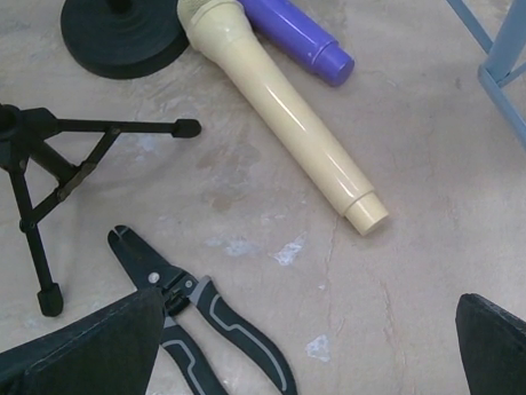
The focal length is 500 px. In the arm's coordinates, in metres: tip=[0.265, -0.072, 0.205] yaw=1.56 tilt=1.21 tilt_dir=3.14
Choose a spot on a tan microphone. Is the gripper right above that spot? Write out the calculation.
Tan microphone: at (214, 20)
Spot straight below the gripper: (325, 361)
Gap right in the image ≈ -0.085 m
Gap up in the image ≈ 0.241 m
Image right, in the arm's axes = (cos(yaw), sin(yaw)) = (cos(1.56), sin(1.56)) = (0.011, 1.000)
Image up, in the arm's axes = (-sin(yaw), cos(yaw)) = (-1.000, 0.011)
Move = gap right × image right + gap up × image up = -0.085 × (0.011, 1.000) + 0.241 × (-1.000, 0.011) = (-0.242, -0.082) m
New position = tip + move = (0.265, -0.072) + (-0.242, -0.082) = (0.023, -0.154) m
Distance to move = √((-0.242)² + (-0.082)²) = 0.256 m
Lined up (within 0.02 m)? 0.256 ≥ 0.02, so no
